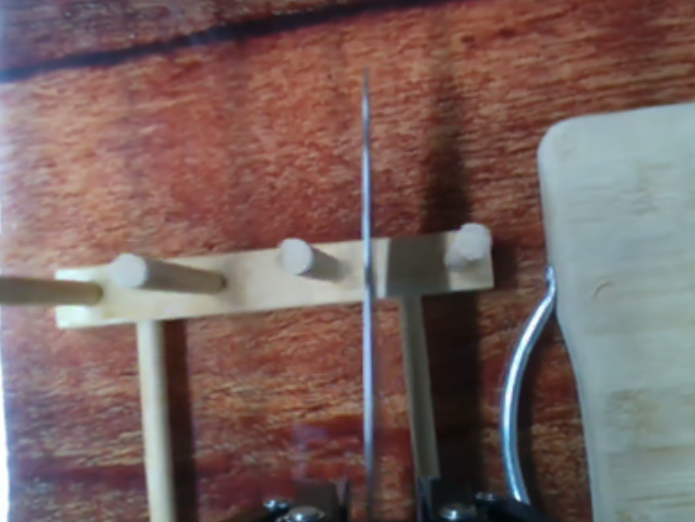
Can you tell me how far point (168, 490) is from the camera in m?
0.299

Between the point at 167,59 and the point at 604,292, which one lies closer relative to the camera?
the point at 604,292

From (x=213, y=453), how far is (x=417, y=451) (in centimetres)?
7.5

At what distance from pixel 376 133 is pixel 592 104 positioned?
82mm

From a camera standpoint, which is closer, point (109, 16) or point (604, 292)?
point (604, 292)

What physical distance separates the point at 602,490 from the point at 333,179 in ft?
0.485

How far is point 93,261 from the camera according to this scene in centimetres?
31.1

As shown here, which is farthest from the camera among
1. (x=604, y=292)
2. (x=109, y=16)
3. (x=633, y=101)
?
(x=109, y=16)

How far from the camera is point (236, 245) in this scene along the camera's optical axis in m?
0.308

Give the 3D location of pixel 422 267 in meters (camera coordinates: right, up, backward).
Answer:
(0.027, -0.002, -0.287)

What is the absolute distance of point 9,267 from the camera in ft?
1.029

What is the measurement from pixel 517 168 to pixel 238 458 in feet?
0.490

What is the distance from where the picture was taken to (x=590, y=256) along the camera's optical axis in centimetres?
27.8

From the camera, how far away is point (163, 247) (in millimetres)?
310

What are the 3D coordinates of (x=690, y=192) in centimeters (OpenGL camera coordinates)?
(12.0, 2.4, -27.7)

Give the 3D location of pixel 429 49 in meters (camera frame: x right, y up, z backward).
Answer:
(0.031, 0.081, -0.307)

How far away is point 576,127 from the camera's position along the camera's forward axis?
0.284 metres

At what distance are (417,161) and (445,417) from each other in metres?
0.096

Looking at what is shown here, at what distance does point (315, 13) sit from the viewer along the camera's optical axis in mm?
312

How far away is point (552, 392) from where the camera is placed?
0.291m

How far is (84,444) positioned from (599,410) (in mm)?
188

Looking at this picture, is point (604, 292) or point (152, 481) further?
point (152, 481)

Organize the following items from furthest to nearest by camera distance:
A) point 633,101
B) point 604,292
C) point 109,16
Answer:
point 109,16, point 633,101, point 604,292
